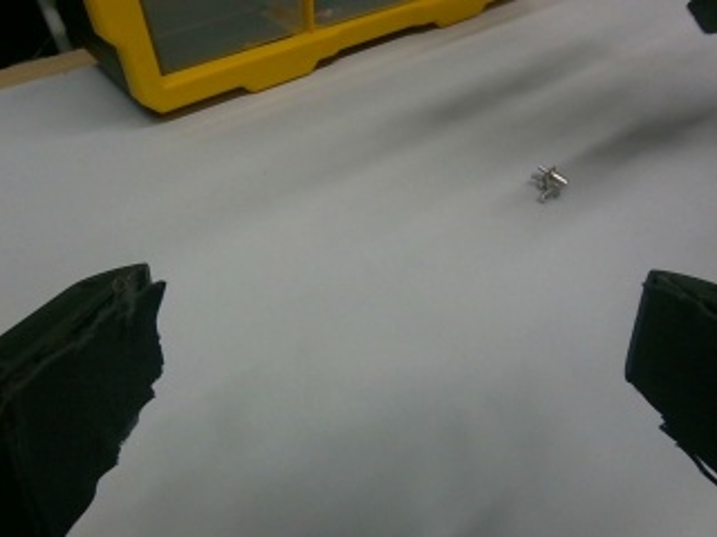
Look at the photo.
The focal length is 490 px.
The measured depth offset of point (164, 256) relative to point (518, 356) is 4cm.
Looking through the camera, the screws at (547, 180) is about 27cm away.
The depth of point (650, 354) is 8cm.
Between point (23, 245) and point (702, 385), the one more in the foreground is point (702, 385).
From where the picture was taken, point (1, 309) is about 21cm away.
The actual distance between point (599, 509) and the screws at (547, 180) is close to 17cm.
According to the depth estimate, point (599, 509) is 15cm from the camera.
